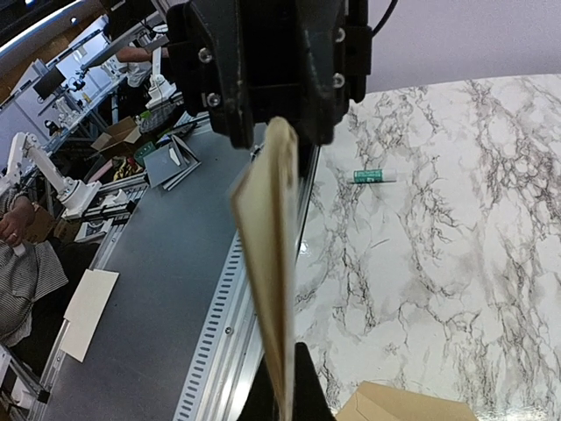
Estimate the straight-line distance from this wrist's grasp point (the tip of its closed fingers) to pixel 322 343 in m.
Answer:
0.283

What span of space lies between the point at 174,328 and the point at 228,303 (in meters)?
0.106

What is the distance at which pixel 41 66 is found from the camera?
243.7cm

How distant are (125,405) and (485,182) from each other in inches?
26.35

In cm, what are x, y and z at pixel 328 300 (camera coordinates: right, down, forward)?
(7.2, 12.0, 38.1)

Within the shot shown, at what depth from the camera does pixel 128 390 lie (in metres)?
0.403

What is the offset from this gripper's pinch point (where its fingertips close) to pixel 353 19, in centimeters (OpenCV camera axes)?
(4.0, -14.9, 3.8)

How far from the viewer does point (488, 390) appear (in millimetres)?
222

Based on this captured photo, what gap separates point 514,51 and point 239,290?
31.64 inches

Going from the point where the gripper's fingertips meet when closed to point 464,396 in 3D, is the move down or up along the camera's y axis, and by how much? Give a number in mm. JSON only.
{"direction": "down", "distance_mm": 145}

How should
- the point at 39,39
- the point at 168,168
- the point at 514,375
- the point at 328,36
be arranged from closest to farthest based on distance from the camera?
the point at 328,36
the point at 514,375
the point at 168,168
the point at 39,39

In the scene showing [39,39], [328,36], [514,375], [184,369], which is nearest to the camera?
[328,36]

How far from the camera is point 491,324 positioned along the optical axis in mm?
266

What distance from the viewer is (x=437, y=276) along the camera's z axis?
33.4 centimetres

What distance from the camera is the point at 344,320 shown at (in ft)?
1.158

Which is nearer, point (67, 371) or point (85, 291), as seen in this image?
point (67, 371)

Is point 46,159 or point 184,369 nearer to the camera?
point 184,369

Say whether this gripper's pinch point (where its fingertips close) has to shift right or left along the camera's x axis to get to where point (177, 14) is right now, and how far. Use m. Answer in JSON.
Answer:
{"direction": "left", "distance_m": 0.048}

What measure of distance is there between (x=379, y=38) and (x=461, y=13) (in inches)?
8.13

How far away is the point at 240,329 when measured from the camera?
0.408m

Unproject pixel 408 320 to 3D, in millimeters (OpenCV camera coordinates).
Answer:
(159, 132, 318)

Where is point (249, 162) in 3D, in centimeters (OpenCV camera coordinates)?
(-5.4, -10.3, 67.0)

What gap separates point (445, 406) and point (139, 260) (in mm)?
607

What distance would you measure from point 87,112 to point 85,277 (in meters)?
2.923

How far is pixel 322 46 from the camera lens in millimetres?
84

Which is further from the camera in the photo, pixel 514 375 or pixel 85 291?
pixel 85 291

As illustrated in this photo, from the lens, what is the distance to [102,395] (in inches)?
16.27
